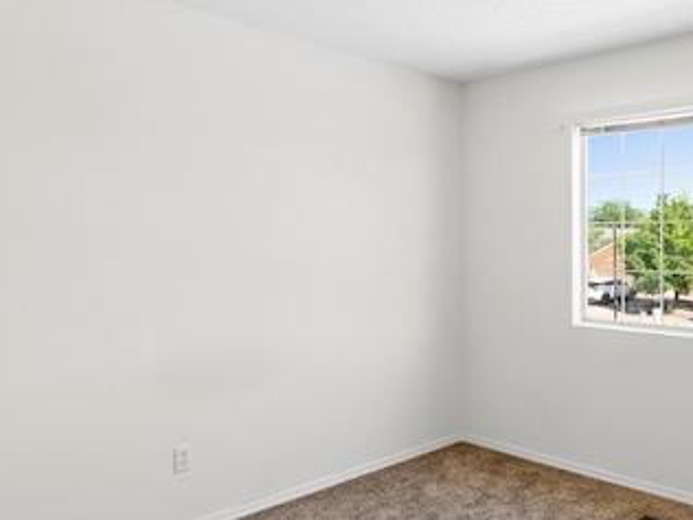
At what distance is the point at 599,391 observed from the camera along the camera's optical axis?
3.78 m

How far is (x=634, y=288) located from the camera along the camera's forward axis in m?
3.77

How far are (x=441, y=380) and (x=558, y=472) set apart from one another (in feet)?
3.27

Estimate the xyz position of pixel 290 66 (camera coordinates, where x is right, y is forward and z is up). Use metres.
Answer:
(-0.27, 3.81, 1.03)

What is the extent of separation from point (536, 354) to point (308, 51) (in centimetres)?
222

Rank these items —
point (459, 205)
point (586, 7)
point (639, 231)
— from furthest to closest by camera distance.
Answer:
point (459, 205) > point (639, 231) > point (586, 7)

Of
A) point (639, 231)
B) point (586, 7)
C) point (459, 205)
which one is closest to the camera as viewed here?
point (586, 7)

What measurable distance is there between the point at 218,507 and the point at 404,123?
2.41 m

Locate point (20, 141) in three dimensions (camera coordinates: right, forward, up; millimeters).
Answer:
(-1250, 3055, 472)

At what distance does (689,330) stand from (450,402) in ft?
5.70

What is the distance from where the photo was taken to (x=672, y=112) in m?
3.43

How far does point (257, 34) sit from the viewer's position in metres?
3.69

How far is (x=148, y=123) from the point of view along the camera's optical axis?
3.37m

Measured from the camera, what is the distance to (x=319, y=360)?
3.96 meters

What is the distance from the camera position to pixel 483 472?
3.99 meters

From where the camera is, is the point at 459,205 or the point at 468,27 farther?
the point at 459,205

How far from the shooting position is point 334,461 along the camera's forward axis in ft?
13.2

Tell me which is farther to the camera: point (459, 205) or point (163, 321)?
point (459, 205)

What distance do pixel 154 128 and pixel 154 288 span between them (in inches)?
28.8

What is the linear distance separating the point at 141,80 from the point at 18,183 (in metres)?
0.69

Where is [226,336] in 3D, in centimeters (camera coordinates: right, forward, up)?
(-56, 362, -38)

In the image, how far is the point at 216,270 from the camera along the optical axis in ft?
11.8
